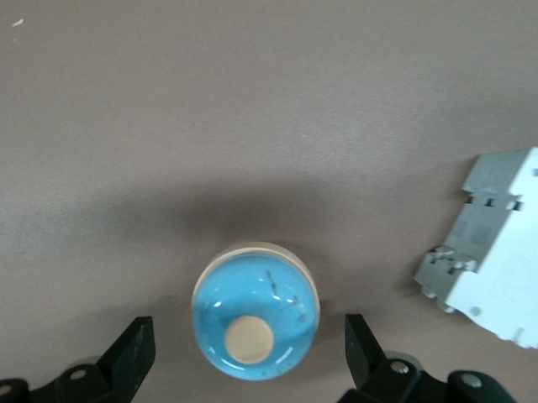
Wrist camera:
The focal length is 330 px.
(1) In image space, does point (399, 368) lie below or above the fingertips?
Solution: below
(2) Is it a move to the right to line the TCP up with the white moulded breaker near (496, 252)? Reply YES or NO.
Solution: YES
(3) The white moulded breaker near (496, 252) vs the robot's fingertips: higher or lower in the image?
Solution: higher
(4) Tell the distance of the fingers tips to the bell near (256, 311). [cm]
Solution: 3.4
